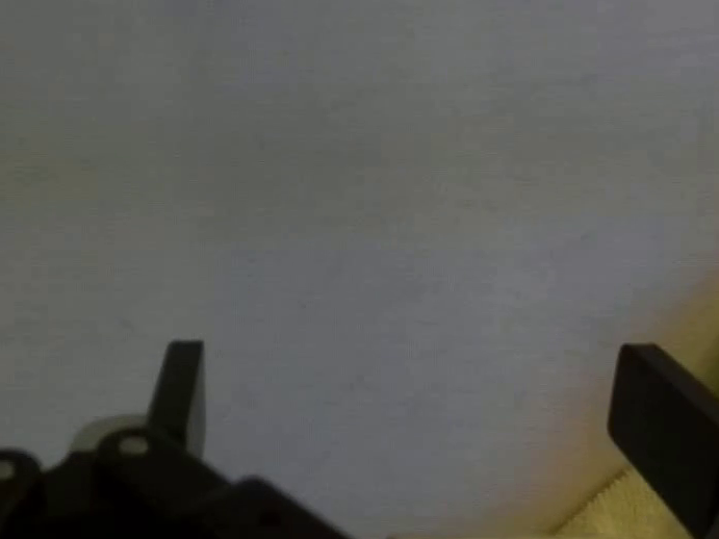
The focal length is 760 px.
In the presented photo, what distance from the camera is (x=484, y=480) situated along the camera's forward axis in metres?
0.25

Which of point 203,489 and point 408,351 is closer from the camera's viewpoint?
point 203,489

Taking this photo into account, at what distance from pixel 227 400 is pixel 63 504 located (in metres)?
0.10

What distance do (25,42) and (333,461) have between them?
14.0 cm

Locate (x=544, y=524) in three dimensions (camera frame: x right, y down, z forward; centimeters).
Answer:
(6.3, 8.8, 27.4)

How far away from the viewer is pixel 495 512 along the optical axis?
0.855ft

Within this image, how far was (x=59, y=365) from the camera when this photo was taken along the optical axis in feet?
0.58

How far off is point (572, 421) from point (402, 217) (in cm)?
10.3

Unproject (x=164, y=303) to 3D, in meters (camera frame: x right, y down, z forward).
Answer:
(-0.048, 0.008, 0.186)

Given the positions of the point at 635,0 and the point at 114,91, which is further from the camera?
the point at 635,0

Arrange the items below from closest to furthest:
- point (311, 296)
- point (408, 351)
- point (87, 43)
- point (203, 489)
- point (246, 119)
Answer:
point (203, 489) < point (87, 43) < point (246, 119) < point (311, 296) < point (408, 351)

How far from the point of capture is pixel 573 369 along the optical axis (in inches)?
10.20

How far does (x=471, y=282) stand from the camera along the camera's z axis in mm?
230

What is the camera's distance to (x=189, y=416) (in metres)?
0.13

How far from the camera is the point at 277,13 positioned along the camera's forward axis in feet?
0.58

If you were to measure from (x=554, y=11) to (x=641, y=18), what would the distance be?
32 mm

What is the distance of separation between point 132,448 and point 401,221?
118 millimetres

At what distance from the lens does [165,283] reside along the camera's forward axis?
18.4cm

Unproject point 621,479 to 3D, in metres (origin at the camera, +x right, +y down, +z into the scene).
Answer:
(0.089, 0.072, 0.277)

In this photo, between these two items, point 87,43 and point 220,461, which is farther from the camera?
point 220,461

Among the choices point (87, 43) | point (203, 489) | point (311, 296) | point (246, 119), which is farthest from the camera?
point (311, 296)

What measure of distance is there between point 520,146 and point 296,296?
0.258ft

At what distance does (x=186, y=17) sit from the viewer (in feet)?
0.55
